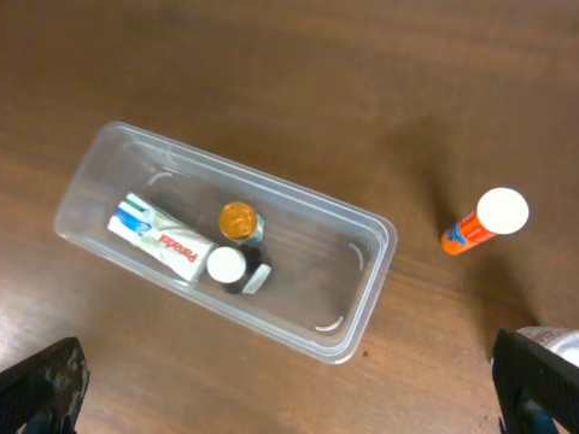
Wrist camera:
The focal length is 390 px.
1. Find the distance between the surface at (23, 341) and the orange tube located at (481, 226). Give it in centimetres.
52.4 cm
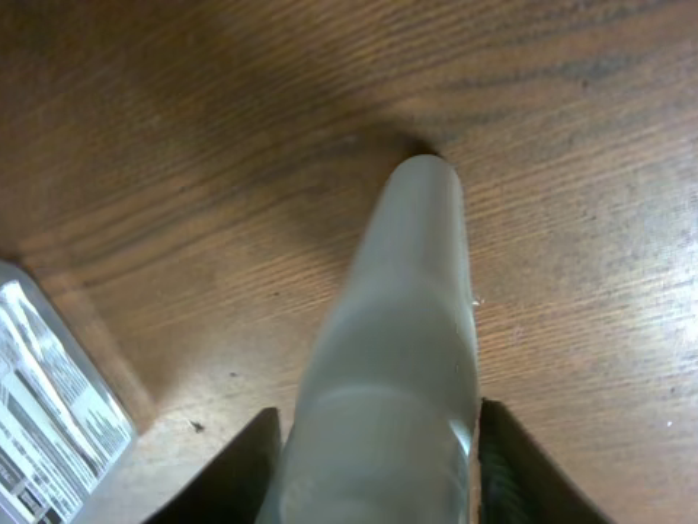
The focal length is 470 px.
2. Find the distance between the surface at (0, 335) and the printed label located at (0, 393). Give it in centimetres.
2.2 cm
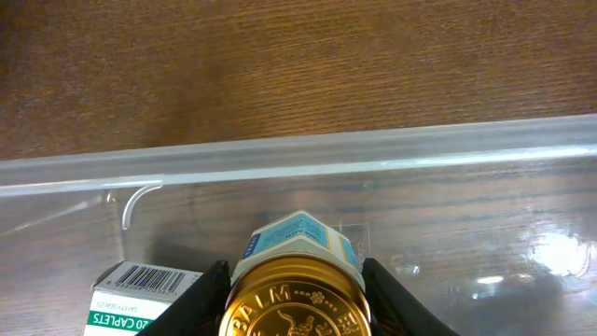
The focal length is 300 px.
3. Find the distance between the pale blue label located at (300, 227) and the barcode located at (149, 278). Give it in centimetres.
8.1 cm
